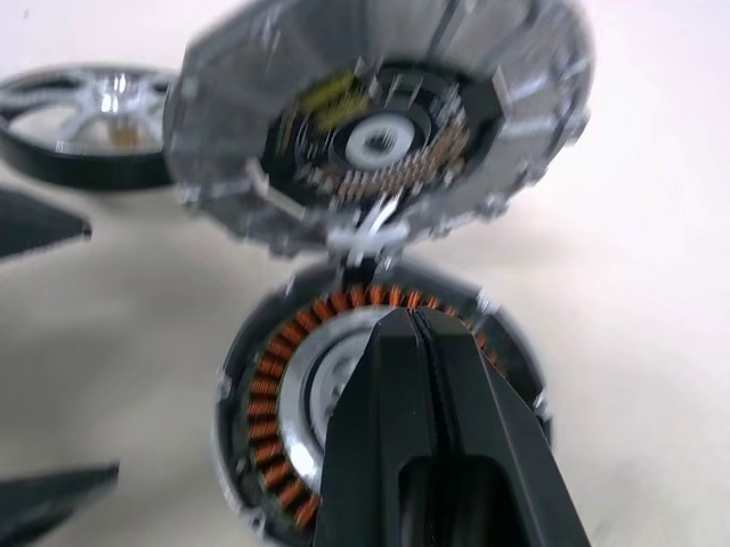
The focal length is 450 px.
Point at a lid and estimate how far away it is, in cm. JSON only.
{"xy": [376, 125], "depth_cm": 10.4}
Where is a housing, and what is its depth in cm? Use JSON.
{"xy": [284, 376], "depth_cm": 13.2}
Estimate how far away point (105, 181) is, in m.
0.16
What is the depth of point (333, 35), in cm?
7.5
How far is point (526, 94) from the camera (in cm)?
9.6
